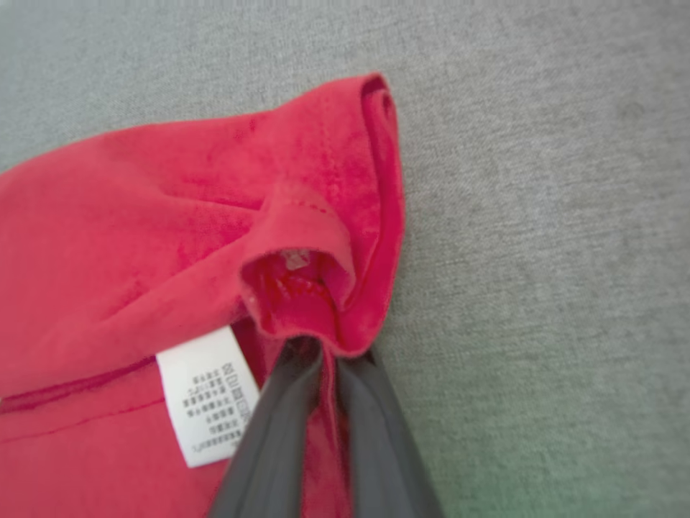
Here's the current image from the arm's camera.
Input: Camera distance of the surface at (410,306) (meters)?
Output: roughly 0.092 meters
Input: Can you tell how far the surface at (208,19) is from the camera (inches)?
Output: roughly 5.9 inches
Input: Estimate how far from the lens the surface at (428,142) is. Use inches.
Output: roughly 4.1 inches
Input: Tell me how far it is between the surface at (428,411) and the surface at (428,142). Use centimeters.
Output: roughly 7.3 centimeters
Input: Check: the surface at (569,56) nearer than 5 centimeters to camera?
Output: no
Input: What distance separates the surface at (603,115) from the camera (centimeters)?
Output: roughly 9.3 centimeters
